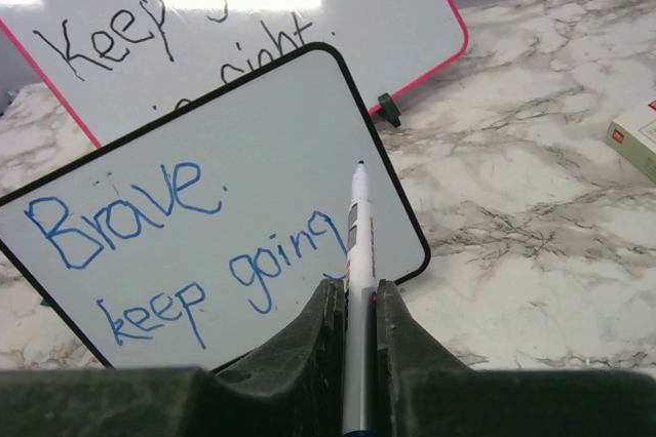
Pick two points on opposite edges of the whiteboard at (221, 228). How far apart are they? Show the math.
Actual size: about 29.5 cm
Endpoints: (57, 311), (383, 148)
Size in the image = sqrt((383 - 57)^2 + (311 - 148)^2) = 364 px
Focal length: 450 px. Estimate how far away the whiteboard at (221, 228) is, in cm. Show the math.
Depth = focal length * actual size / size in the image = 450 * 29.5 / 364 = 36.5 cm
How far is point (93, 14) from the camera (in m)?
0.446
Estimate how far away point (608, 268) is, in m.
0.389
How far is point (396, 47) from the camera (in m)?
0.503
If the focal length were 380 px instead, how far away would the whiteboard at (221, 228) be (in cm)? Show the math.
Depth = focal length * actual size / size in the image = 380 * 29.5 / 364 = 30.8 cm
